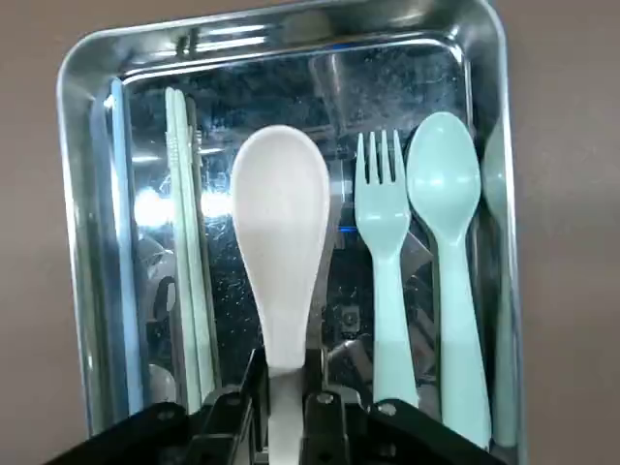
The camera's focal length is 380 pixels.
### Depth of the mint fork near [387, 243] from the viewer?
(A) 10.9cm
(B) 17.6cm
(B)

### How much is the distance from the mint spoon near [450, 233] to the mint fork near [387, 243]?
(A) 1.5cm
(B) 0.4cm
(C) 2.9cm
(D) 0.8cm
(C)

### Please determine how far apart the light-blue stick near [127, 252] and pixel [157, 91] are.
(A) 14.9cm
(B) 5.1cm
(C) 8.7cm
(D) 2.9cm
(C)

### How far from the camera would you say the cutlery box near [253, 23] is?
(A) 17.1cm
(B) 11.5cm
(A)

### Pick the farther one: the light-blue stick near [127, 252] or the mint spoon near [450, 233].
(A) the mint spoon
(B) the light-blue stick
(B)

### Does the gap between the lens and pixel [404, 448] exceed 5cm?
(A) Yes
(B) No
(A)

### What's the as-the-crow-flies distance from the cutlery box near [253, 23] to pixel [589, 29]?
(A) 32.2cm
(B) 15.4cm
(B)

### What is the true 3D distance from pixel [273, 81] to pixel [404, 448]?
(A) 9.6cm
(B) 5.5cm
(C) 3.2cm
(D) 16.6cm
(D)

